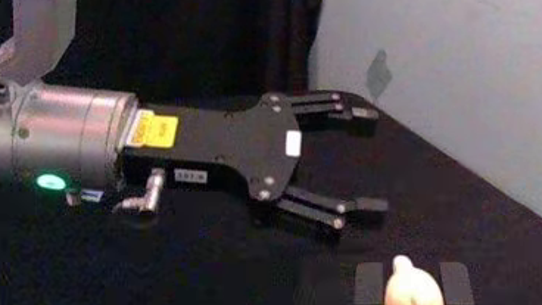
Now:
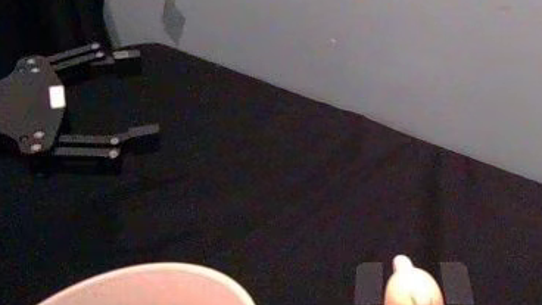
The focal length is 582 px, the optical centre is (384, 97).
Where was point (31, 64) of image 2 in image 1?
[274, 101]
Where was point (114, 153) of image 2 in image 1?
[338, 223]
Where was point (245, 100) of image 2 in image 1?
[439, 180]
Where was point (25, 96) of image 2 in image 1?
[264, 135]
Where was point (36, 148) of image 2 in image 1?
[264, 195]
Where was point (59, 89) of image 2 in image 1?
[297, 135]
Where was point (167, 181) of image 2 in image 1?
[352, 250]
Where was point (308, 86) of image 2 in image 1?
[511, 182]
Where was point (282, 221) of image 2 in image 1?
out of view
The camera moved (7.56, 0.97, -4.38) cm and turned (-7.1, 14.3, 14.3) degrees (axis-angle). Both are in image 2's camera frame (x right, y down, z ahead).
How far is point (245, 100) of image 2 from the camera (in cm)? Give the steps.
Match in image 1: (439, 180)
Lens distortion: small
Without the rotation = (439, 180) rotated by (7.1, -14.3, -14.3) degrees = (304, 110)
Shift in x = 304 − 245 = 59 px
Pixels from centre = 304 − 384 = -80 px
Depth = (focal length × move right − pixels from centre × move ahead) / shift = (582 × 7.56 − (-80) × (-4.38)) / 59 = (4399.92 − 350.4) / 59 = 4049.52 / 59 = 68.6 cm
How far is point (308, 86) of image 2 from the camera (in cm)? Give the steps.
Match in image 1: (511, 182)
Lens distortion: small
Without the rotation = (511, 182) rotated by (7.1, -14.3, -14.3) degrees = (372, 93)
Shift in x = 372 − 308 = 64 px
Pixels from centre = 372 − 384 = -12 px
Depth = (focal length × move right − pixels from centre × move ahead) / shift = (582 × 7.56 − (-12) × (-4.38)) / 64 = (4399.92 − 52.56) / 64 = 4347.36 / 64 = 67.9 cm
